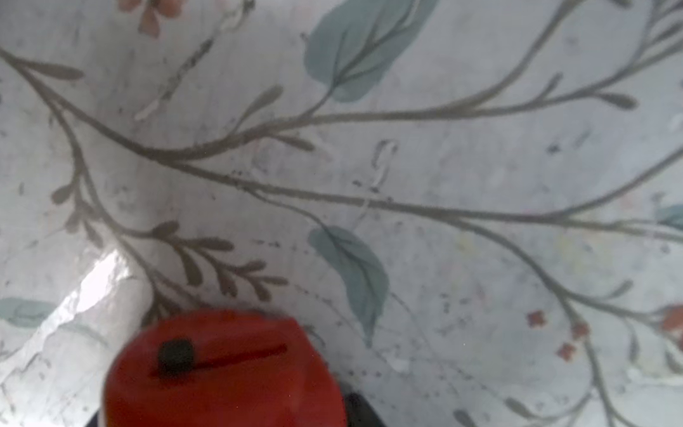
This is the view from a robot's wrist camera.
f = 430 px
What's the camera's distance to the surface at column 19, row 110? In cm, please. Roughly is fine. 6 centimetres or so.
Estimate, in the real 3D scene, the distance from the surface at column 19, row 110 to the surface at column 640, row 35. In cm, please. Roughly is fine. About 11 centimetres.
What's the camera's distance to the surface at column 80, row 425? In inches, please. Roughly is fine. Its depth is about 3 inches.
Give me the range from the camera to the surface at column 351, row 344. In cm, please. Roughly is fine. I'd estimate 9 centimetres.
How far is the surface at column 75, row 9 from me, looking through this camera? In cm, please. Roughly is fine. 6 centimetres from the camera.
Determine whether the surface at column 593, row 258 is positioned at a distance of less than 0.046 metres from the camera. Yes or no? no
